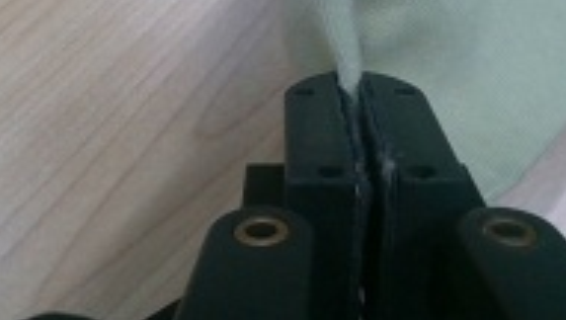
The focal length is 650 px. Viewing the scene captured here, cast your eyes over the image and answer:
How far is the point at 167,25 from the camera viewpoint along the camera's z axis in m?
0.158

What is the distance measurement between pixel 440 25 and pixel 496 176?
0.032m

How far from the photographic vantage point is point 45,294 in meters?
0.135

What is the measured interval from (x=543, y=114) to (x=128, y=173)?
0.304 feet

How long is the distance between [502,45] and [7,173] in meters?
0.113

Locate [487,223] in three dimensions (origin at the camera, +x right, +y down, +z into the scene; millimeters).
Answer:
(24, 7, 75)

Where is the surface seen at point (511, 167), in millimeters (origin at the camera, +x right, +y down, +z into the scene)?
(47, 1, 131)

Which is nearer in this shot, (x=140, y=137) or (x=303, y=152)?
(x=303, y=152)

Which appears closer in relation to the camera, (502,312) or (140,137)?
(502,312)

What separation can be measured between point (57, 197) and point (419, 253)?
9.0 cm

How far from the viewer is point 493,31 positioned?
0.460ft

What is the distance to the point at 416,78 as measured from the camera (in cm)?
13.0

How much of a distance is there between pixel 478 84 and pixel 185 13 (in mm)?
73

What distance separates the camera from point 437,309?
8.2 cm

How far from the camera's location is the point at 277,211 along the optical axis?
0.256ft

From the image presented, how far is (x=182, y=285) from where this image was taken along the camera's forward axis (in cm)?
13.9

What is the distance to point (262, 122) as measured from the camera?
0.500 ft

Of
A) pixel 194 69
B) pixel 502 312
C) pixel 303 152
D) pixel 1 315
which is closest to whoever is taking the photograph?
pixel 502 312

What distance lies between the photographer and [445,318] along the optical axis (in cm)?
8.0

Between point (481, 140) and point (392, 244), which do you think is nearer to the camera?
point (392, 244)

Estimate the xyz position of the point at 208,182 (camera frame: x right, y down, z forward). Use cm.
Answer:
(-1.7, 0.5, 14.7)

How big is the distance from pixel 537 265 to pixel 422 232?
0.62 inches

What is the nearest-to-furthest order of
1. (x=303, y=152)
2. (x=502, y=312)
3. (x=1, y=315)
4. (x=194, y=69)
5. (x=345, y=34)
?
1. (x=502, y=312)
2. (x=303, y=152)
3. (x=345, y=34)
4. (x=1, y=315)
5. (x=194, y=69)
